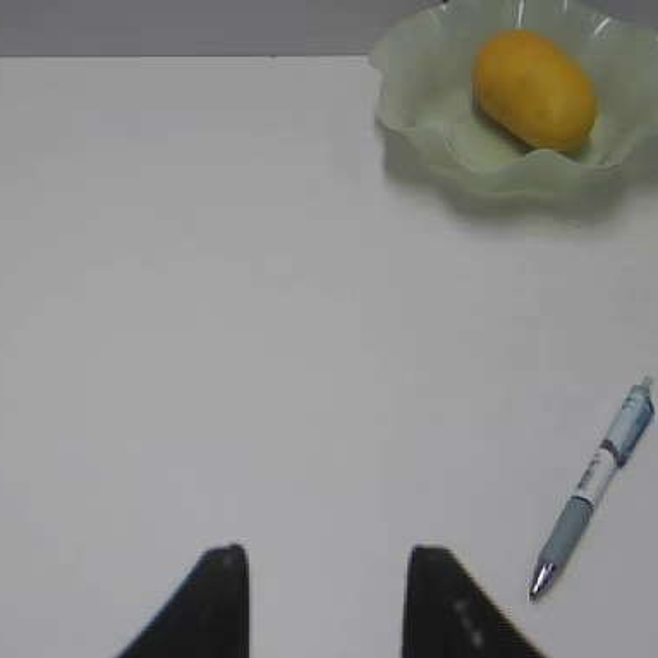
hmm, the pen... left of my hand or right? Answer: right
Along the direction of approach, how far does the pen lie ahead of the tips? Report lengths in cm. Answer: 26.0
